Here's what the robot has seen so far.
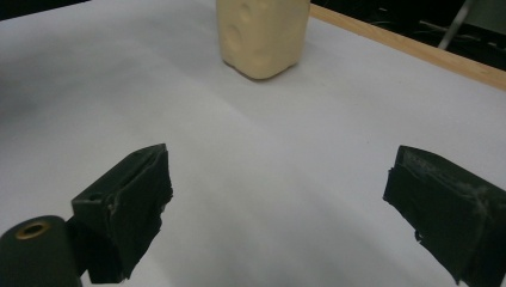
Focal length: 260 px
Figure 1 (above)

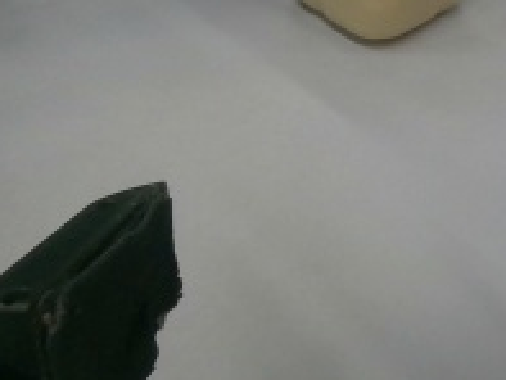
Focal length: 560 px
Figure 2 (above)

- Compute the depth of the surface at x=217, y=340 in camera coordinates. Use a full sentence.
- Judging by eye, the surface at x=217, y=340 is 19.9 centimeters from the camera.
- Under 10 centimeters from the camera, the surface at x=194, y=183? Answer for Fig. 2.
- No
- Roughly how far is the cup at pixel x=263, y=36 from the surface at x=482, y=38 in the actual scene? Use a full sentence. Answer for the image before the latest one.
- Between the cup at pixel x=263, y=36 and the surface at x=482, y=38, the distance is 196.1 centimeters.
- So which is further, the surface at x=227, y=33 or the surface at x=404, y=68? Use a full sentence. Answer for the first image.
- Between the surface at x=227, y=33 and the surface at x=404, y=68, the object deeper in the scene is the surface at x=404, y=68.
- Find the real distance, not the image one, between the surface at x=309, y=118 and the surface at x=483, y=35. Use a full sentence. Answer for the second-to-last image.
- Measured point to point, the surface at x=309, y=118 and the surface at x=483, y=35 are 173.9 centimeters apart.
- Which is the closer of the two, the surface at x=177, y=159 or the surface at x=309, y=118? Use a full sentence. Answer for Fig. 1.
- When the surface at x=177, y=159 and the surface at x=309, y=118 are compared by distance to the camera, the closer is the surface at x=177, y=159.
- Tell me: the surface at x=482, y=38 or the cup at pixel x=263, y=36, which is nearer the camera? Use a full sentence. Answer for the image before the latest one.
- Looking at the surface at x=482, y=38 and the cup at pixel x=263, y=36, the camera sits closer to the cup at pixel x=263, y=36.
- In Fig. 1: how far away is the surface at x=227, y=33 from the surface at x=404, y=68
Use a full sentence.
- The 3D distance between the surface at x=404, y=68 and the surface at x=227, y=33 comes to 23.0 centimeters.
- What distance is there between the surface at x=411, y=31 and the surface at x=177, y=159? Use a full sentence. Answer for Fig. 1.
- The real-world distance between the surface at x=411, y=31 and the surface at x=177, y=159 is approximately 177.4 centimeters.
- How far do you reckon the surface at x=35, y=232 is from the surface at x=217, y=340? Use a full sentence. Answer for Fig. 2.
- The surface at x=35, y=232 and the surface at x=217, y=340 are 9.2 centimeters apart.
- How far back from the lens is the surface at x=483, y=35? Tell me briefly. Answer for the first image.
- The surface at x=483, y=35 sits 140.0 centimeters from the camera.
